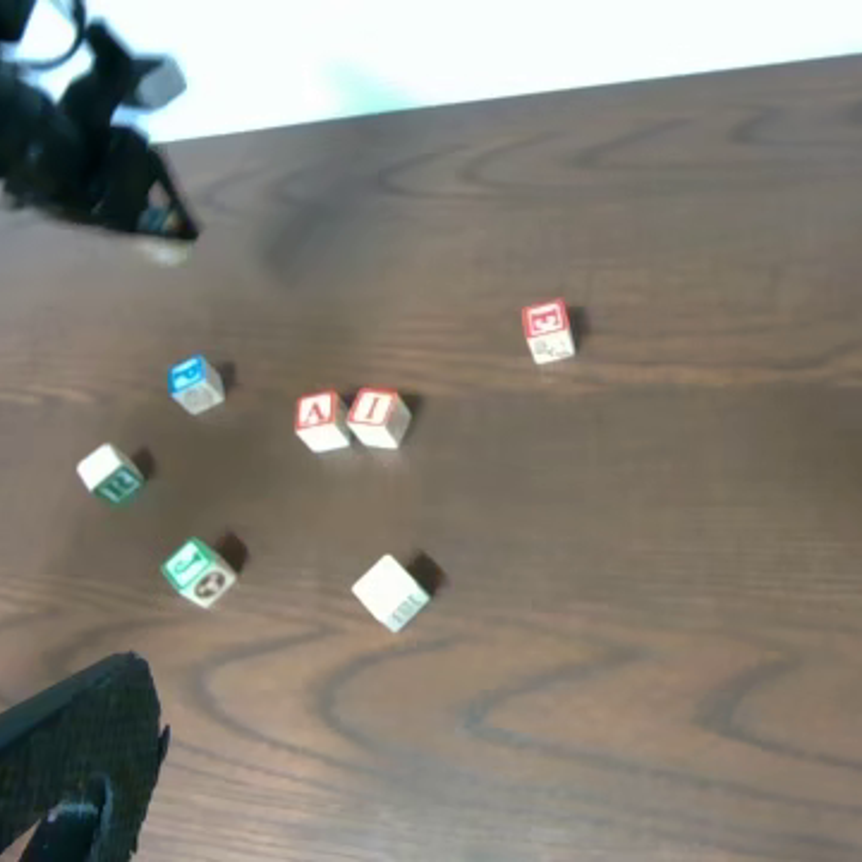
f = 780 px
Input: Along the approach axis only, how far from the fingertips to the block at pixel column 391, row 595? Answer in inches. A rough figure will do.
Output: 12 in
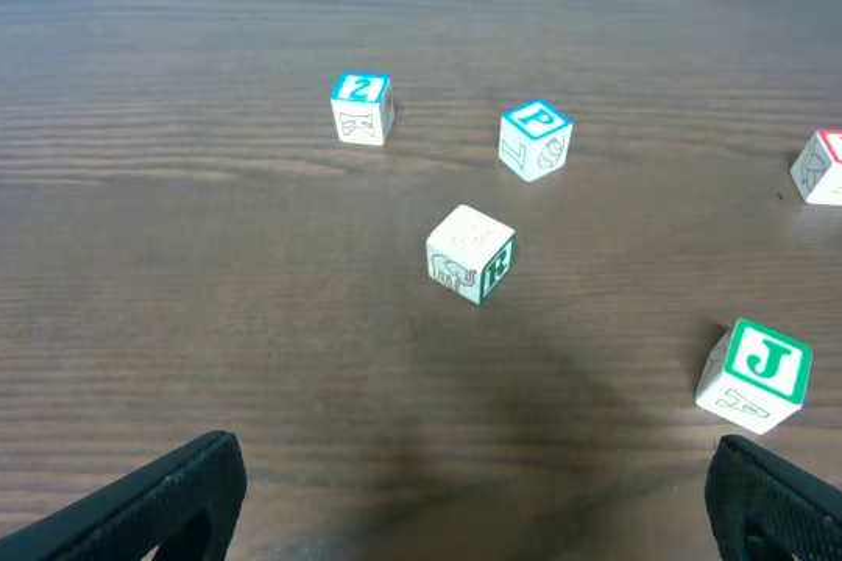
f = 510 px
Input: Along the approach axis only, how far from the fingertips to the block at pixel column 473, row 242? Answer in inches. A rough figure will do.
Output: 6 in
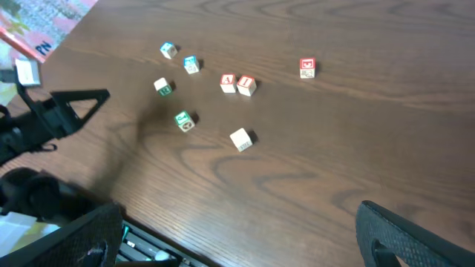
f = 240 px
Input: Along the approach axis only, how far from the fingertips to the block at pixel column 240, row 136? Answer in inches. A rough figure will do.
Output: 14 in
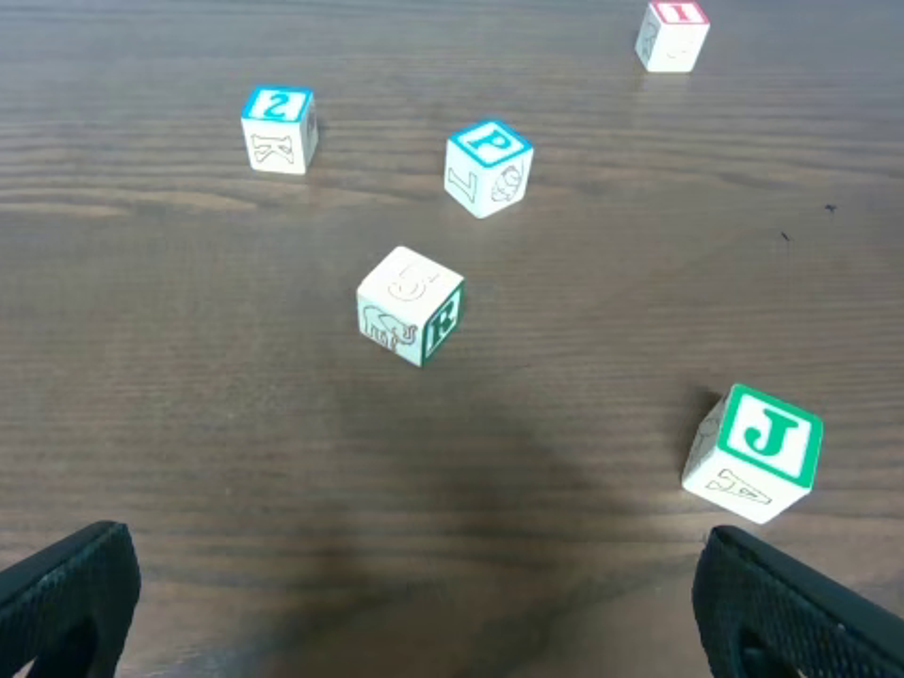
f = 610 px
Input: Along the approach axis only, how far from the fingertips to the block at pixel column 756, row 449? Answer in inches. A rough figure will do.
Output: 3 in
